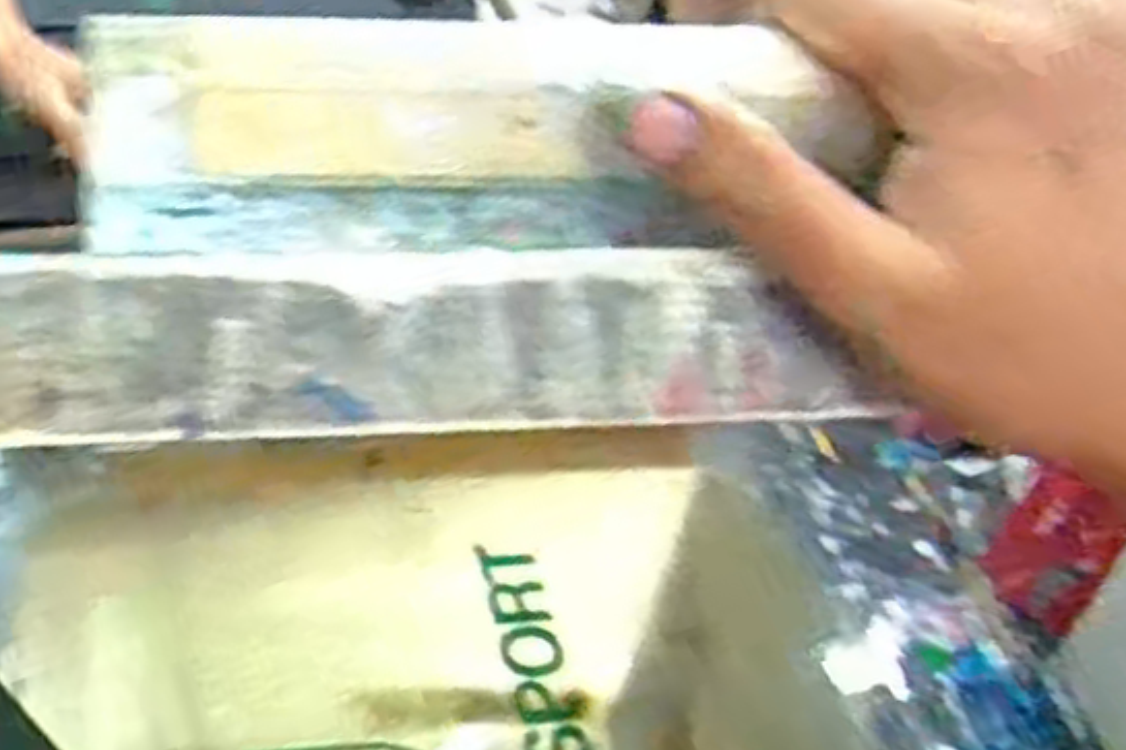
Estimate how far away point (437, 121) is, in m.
0.294
